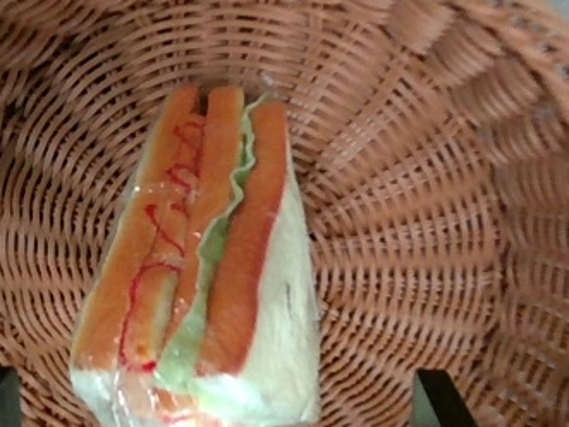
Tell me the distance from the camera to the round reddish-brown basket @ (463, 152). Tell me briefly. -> Its depth is about 25.9 centimetres.
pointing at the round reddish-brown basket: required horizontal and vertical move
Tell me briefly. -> Correction is 8.7 centimetres to the right and 4.1 centimetres up.
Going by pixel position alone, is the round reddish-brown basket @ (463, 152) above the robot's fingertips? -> Yes.
